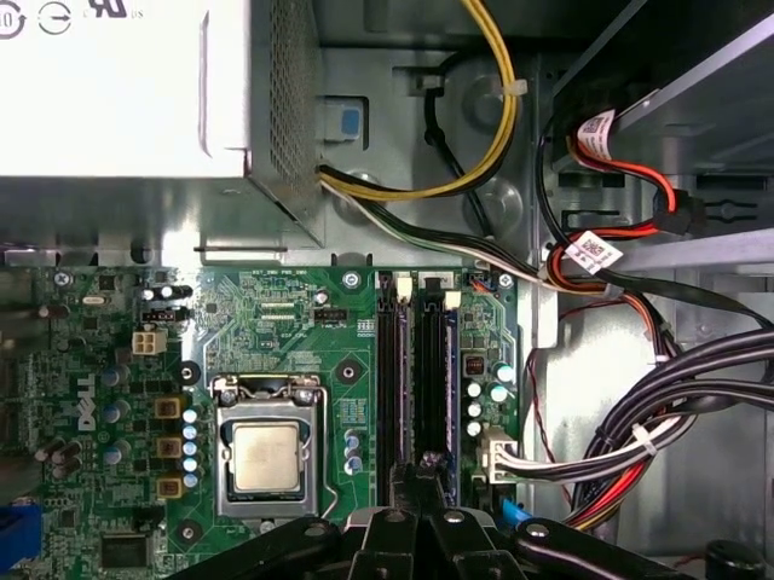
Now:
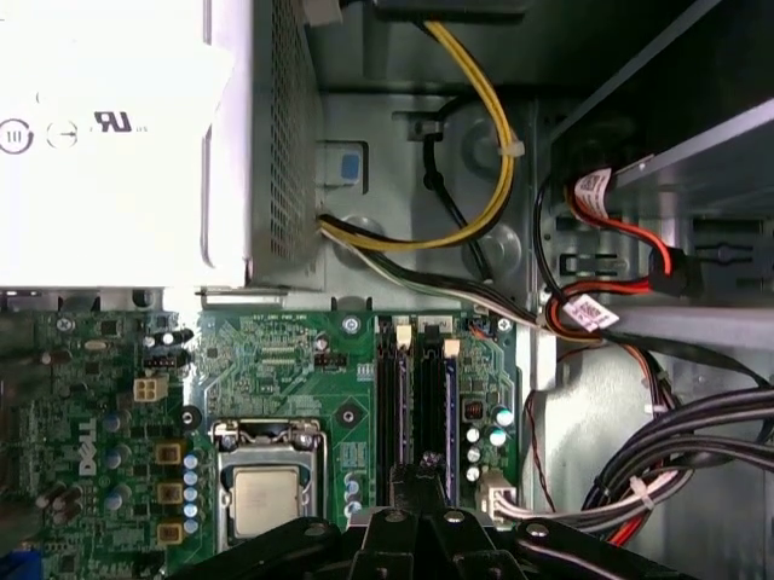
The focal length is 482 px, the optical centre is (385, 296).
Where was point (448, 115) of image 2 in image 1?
[449, 70]
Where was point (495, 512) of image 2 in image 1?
[496, 465]
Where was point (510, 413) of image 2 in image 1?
[512, 370]
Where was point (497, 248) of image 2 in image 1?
[498, 205]
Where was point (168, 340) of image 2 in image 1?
[167, 293]
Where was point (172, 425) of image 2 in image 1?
[171, 381]
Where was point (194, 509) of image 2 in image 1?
[193, 463]
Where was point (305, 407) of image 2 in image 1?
[305, 363]
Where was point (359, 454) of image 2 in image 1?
[360, 411]
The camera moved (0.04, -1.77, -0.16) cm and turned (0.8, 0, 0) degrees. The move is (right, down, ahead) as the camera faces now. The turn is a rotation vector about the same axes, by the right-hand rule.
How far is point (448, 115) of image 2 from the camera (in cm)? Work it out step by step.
Match in image 1: (449, 70)
Lens distortion: small
With the camera's turn undone = (449, 70) rotated by (-0.8, 0, 0) degrees = (449, 78)
Disparity in y = 78 - 115 = -37 px
Pixels from centre = 78 - 296 = -218 px
Depth = (focal length * move down - pixels from centre * move ahead) / disparity = (482 * (-1.77) - (-218) * (-0.16)) / (-37) = (-853.14 - 34.88) / (-37) = -888.02 / (-37) = 24.0 cm
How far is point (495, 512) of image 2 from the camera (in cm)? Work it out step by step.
Match in image 1: (496, 465)
Lens distortion: small
With the camera's turn undone = (496, 465) rotated by (-0.8, 0, 0) degrees = (497, 473)
Disparity in y = 473 - 512 = -39 px
Pixels from centre = 473 - 296 = 177 px
Depth = (focal length * move down - pixels from centre * move ahead) / disparity = (482 * (-1.77) - 177 * (-0.16)) / (-39) = (-853.14 - (-28.32)) / (-39) = -824.82 / (-39) = 21.1 cm
